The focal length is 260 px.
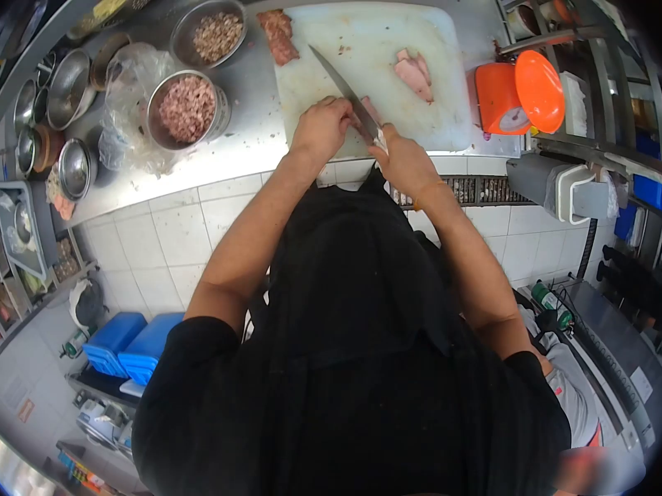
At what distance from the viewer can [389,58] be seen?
0.39 meters

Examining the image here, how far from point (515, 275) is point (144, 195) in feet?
7.45

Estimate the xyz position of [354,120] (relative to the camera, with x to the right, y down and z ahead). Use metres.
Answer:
(0.048, -0.241, 0.438)

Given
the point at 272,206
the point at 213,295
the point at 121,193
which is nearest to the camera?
the point at 213,295

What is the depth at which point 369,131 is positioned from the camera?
423 mm

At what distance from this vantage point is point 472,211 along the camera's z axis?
4.774 ft

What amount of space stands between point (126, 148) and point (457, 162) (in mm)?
1565

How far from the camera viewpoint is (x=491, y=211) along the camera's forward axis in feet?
4.83

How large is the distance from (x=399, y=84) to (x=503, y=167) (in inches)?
53.15

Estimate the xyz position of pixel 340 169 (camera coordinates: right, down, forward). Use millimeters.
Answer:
(53, -425, 1333)

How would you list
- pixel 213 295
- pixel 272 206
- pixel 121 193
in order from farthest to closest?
1. pixel 121 193
2. pixel 272 206
3. pixel 213 295

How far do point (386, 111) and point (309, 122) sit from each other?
0.582 ft

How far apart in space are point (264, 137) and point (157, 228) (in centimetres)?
136.5

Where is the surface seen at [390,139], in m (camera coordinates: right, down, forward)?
(0.096, -0.172, 0.371)

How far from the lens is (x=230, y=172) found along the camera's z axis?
0.50m

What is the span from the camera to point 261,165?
497 millimetres

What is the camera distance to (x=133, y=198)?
1.652 ft

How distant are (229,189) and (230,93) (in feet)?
3.23

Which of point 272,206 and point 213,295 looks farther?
point 272,206

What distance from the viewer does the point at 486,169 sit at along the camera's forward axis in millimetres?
1340

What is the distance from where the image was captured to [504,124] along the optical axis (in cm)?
42.3
